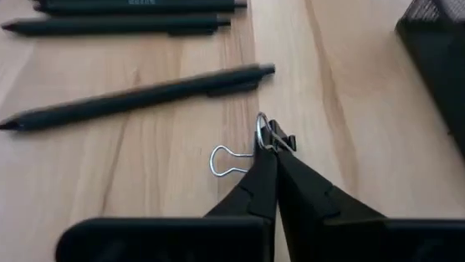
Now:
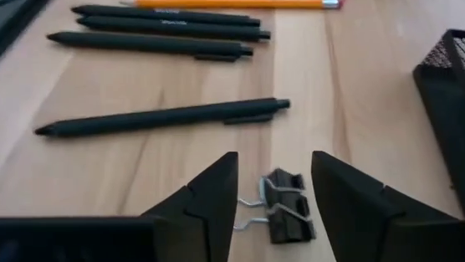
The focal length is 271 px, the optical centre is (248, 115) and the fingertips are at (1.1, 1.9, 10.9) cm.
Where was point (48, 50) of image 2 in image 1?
[5, 42]
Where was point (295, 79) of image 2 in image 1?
[277, 45]
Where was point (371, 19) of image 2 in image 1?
out of view
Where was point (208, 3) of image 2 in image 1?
out of view
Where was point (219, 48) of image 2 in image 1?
[193, 22]
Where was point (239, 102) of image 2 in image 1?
[221, 73]
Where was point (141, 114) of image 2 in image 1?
[116, 95]
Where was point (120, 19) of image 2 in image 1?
[82, 3]
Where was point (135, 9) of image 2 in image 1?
out of view
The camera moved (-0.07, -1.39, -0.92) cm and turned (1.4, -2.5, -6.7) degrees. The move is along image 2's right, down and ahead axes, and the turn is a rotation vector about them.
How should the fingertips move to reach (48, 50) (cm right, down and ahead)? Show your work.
Same point in image 1: (5, 42)
Lens distortion: small
Without the rotation = (5, 42) rotated by (-1.4, 2.5, 6.7) degrees = (36, 26)
Shift in y = 26 - 50 = -24 px
Pixels from centre = 26 - 115 = -89 px
Depth = (focal length * move down - pixels from centre * move ahead) / shift = (271 * (-1.39) - (-89) * (-0.92)) / (-24) = (-376.69 - 81.88) / (-24) = -458.57 / (-24) = 19.1 cm
Right of the camera ≈ -14.3 cm
Down from the camera ≈ -4.7 cm
From the fingertips = (right, down, depth) - fingertips = (-14.3, -4.7, 19.1) - (1.1, 1.9, 10.9) = (-15.4, -6.6, 8.2) cm
If I closed now, would that point be between the fingertips? no
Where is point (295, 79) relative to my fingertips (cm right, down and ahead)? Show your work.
Same point in image 1: (277, 45)
Lens distortion: small
Without the rotation = (277, 45) rotated by (-1.4, 2.5, 6.7) degrees = (296, 56)
Shift in y = 56 - 79 = -23 px
Pixels from centre = 56 - 115 = -59 px
Depth = (focal length * move down - pixels from centre * move ahead) / shift = (271 * (-1.39) - (-59) * (-0.92)) / (-23) = (-376.69 - 54.28) / (-23) = -430.97 / (-23) = 18.7 cm
Right of the camera = (x - centre x) * depth / focal length = (295 - 248) * 18.7 / 271 = 3.2 cm
Down from the camera = (y - centre y) * depth / focal length = (79 - 115) * 18.7 / 271 = -2.5 cm
From the fingertips = (right, down, depth) - fingertips = (3.2, -2.5, 18.7) - (1.1, 1.9, 10.9) = (2.1, -4.4, 7.8) cm
If I closed now, would that point be between the fingertips? no
